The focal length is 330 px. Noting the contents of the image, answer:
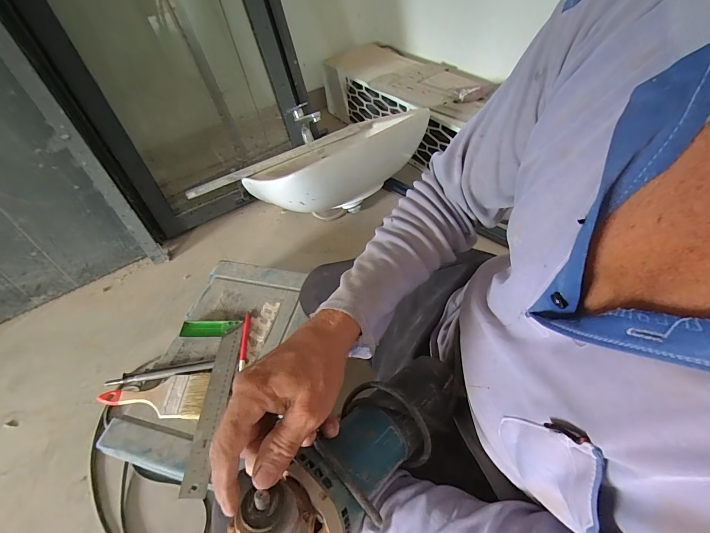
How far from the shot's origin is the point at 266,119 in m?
1.064

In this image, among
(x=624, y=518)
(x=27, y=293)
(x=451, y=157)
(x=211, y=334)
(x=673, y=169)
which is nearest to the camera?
(x=673, y=169)

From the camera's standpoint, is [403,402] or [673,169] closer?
[673,169]

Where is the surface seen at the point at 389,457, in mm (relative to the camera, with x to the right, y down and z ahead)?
(29, 164, 286)

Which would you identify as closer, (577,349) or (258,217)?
(577,349)

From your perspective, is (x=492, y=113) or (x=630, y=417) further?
(x=492, y=113)

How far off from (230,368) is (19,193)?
0.643 metres

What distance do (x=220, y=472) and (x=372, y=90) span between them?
49.11 inches

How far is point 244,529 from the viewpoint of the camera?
0.219m

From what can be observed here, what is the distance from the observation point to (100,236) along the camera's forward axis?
2.898 ft

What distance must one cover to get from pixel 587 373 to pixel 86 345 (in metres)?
1.002

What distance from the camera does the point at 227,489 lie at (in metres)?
0.223

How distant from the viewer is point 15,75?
0.630m

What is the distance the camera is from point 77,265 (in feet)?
2.906

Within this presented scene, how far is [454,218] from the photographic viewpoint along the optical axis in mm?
369

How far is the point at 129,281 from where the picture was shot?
92.0 centimetres

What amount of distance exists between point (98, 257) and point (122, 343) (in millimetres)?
267

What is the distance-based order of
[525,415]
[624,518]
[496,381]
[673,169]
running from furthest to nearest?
[496,381] > [525,415] > [624,518] > [673,169]

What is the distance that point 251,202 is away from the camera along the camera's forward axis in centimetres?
108.9

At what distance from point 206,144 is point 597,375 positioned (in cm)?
134.0

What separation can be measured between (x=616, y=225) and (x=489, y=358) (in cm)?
16.4

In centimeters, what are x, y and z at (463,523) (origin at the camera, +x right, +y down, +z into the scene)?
(9.3, 22.0, 28.6)

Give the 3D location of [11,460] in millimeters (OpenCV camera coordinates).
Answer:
(-668, 377, 650)
